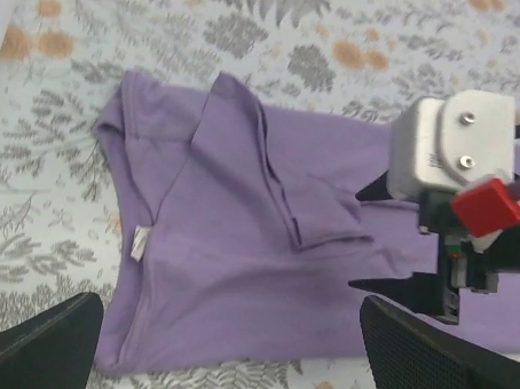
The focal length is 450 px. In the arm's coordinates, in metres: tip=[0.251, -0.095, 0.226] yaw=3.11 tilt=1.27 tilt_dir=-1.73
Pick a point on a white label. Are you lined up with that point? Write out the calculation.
White label: pixel (142, 232)
Where the gripper would land, going straight down: (130, 367)
Gap right in the picture ≈ 0.001 m
Gap up in the picture ≈ 0.103 m
Picture right, in the arm's axes = (cos(yaw), sin(yaw)) = (cos(3.11), sin(3.11)) = (-1.000, 0.032)
Picture up, in the arm's axes = (-sin(yaw), cos(yaw)) = (-0.032, -1.000)
Move = gap right × picture right + gap up × picture up = 0.001 × (-1.000, 0.032) + 0.103 × (-0.032, -1.000) = (-0.004, -0.103) m
New position = tip + move = (0.251, -0.095) + (-0.004, -0.103) = (0.247, -0.198) m
Distance to move = √((-0.004)² + (-0.103)²) = 0.103 m
Lined up (within 0.02 m)? 0.103 ≥ 0.02, so no
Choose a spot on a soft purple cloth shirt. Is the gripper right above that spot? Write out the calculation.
Soft purple cloth shirt: pixel (244, 184)
Where the gripper would land, going straight down: (130, 367)
Gap right in the picture ≈ 0.090 m
Gap up in the picture ≈ 0.166 m
Picture right, in the arm's axes = (cos(yaw), sin(yaw)) = (cos(3.11), sin(3.11)) = (-1.000, 0.032)
Picture up, in the arm's axes = (-sin(yaw), cos(yaw)) = (-0.032, -1.000)
Move = gap right × picture right + gap up × picture up = 0.090 × (-1.000, 0.032) + 0.166 × (-0.032, -1.000) = (-0.095, -0.163) m
New position = tip + move = (0.251, -0.095) + (-0.095, -0.163) = (0.156, -0.258) m
Distance to move = √((-0.095)² + (-0.163)²) = 0.189 m
Lined up (within 0.02 m)? 0.189 ≥ 0.02, so no
